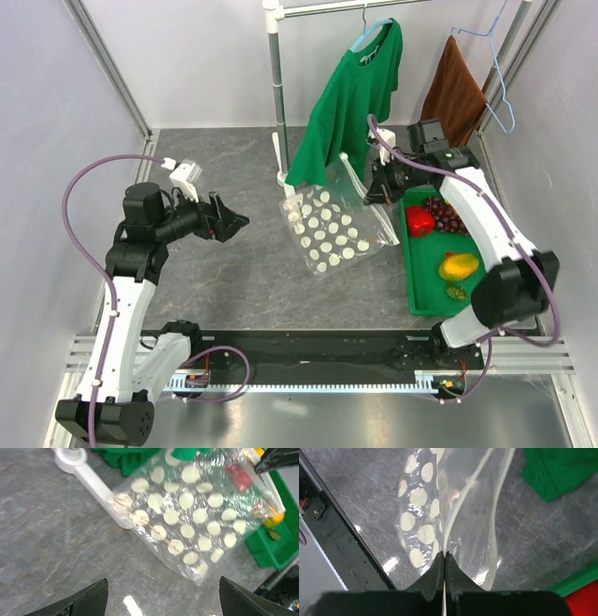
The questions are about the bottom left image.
Q: How far off is the dotted bag seen at 193,519 from whoever took this picture, in meters?
A: 0.388 metres
Q: left or right to line up w/ the dotted bag seen at 193,519?
A: right
